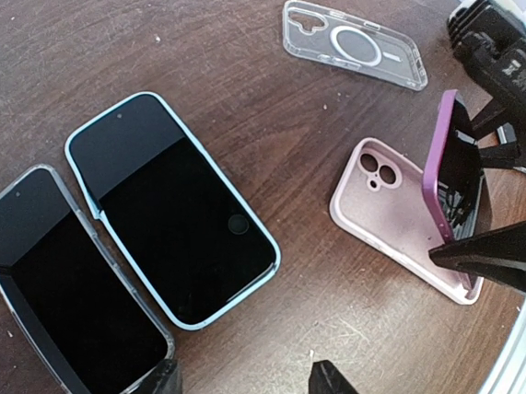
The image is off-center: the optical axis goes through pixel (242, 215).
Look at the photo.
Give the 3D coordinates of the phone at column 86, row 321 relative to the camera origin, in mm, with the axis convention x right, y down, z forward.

(-90, 61, 155)

